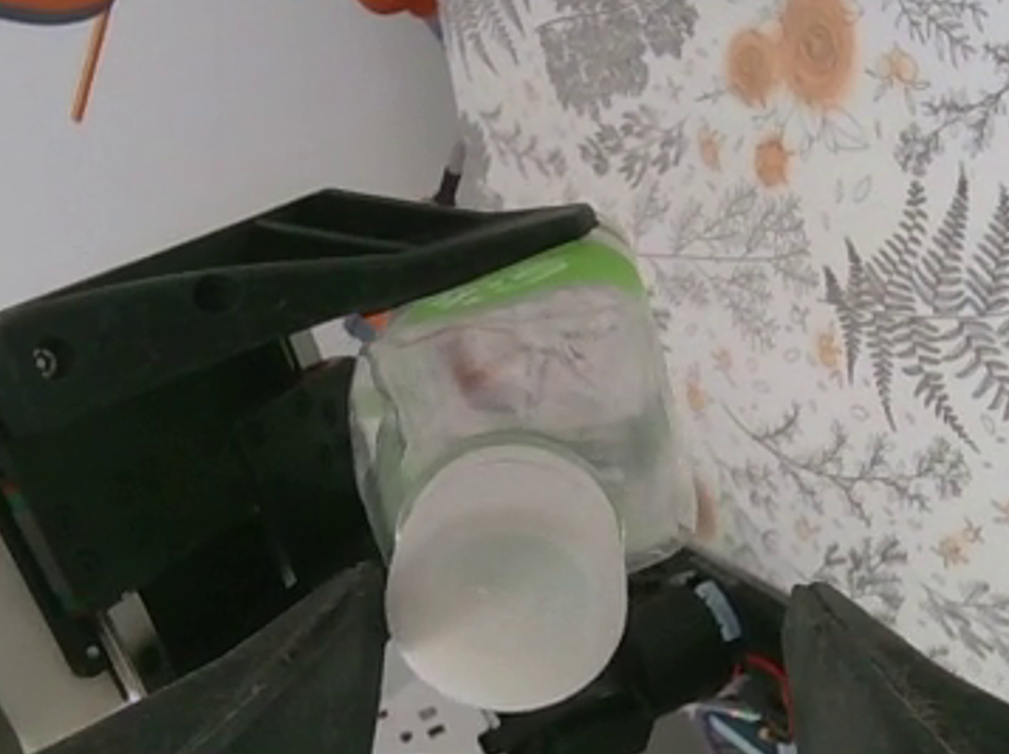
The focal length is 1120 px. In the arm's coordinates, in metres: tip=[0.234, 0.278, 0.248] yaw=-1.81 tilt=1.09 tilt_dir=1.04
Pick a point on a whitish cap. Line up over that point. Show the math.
Whitish cap: at (510, 574)
Going straight down, the gripper lands at: (583, 592)
Error right in the picture ≈ -0.005 m
Error up in the picture ≈ 0.004 m
Picture right, in the arm's axes = (cos(yaw), sin(yaw)) = (cos(-1.81), sin(-1.81)) = (-0.237, -0.972)
Picture up, in the arm's axes = (-sin(yaw), cos(yaw)) = (0.972, -0.237)
Move = error right * picture right + error up * picture up = -0.005 * (-0.237, -0.972) + 0.004 * (0.972, -0.237) = (0.005, 0.004) m
New position = tip + move = (0.234, 0.278) + (0.005, 0.004) = (0.239, 0.282) m
Length of the move = sqrt(0.005^2 + 0.004^2) = 0.006 m
Lined up before moving (within 0.02 m)? 0.006 < 0.02, so yes
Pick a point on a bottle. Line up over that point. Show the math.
Bottle: at (524, 385)
Going straight down, the gripper lands at: (583, 592)
Error right in the picture ≈ -0.050 m
Error up in the picture ≈ 0.001 m
Picture right, in the arm's axes = (cos(yaw), sin(yaw)) = (cos(-1.81), sin(-1.81)) = (-0.237, -0.972)
Picture up, in the arm's axes = (-sin(yaw), cos(yaw)) = (0.972, -0.237)
Move = error right * picture right + error up * picture up = -0.050 * (-0.237, -0.972) + 0.001 * (0.972, -0.237) = (0.013, 0.048) m
New position = tip + move = (0.234, 0.278) + (0.013, 0.048) = (0.247, 0.326) m
Length of the move = sqrt(0.013^2 + 0.048^2) = 0.050 m
Lined up before moving (within 0.02 m)? 0.050 >= 0.02, so no
